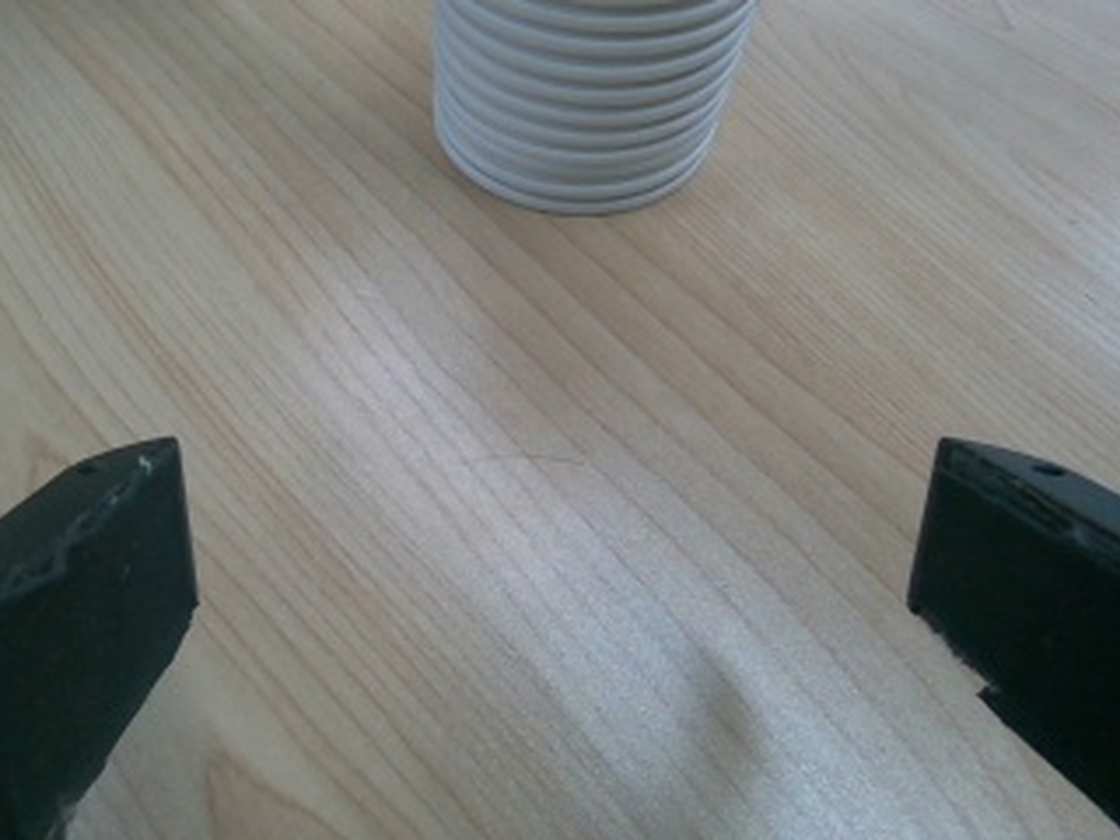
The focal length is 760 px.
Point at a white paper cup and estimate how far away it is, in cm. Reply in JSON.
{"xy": [582, 82], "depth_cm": 15.3}
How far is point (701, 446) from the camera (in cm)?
15.3
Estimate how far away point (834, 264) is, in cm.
17.7
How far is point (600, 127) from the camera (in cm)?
16.3
